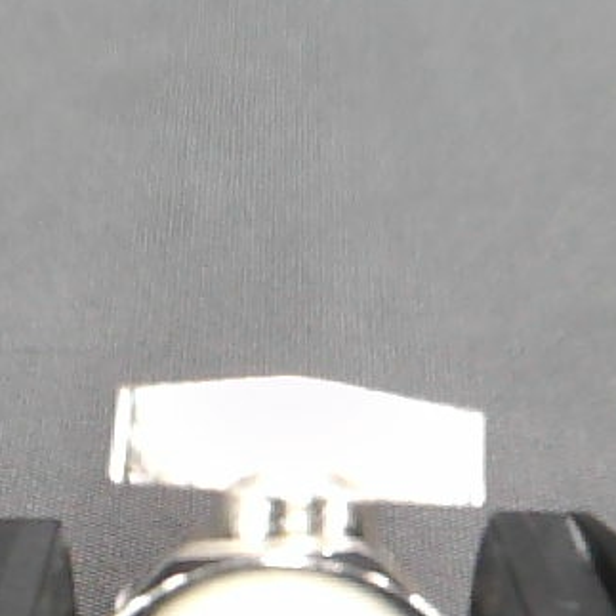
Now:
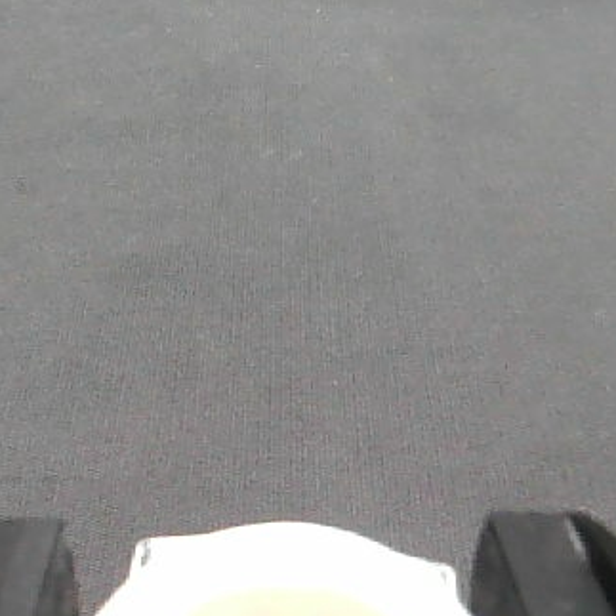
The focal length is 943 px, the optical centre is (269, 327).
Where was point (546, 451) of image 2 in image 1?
[577, 314]
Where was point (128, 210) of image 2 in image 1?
[110, 14]
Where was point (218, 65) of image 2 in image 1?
out of view
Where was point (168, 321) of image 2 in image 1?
[158, 158]
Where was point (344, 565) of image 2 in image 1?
moved
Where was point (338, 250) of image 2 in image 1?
[353, 66]
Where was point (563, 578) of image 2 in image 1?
on the gripper
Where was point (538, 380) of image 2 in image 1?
[574, 229]
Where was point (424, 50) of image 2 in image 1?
out of view
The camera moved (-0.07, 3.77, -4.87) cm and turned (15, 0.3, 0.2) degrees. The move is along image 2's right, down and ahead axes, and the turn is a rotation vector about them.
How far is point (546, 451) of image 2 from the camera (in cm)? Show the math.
Match in image 1: (577, 314)
Lens distortion: small
Corrected for the turn = (577, 314) rotated by (-15, -0.3, -0.2) degrees = (581, 564)
Shift in y = 564 - 451 = 113 px
Pixels from centre = 564 - 327 = 237 px
Depth = (focal length · move down - pixels from centre · move ahead) / shift = (943 · 3.77 - 237 · (-4.87)) / 113 = (3555.11 - (-1154.19)) / 113 = 4709.3 / 113 = 41.7 cm
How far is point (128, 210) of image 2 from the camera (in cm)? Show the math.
Match in image 1: (110, 14)
Lens distortion: small
Corrected for the turn = (110, 14) rotated by (-15, -0.3, -0.2) degrees = (112, 272)
Shift in y = 272 - 210 = 62 px
Pixels from centre = 272 - 327 = -55 px
Depth = (focal length · move down - pixels from centre · move ahead) / shift = (943 · 3.77 - (-55) · (-4.87)) / 62 = (3555.11 - 267.85) / 62 = 3287.26 / 62 = 53.0 cm
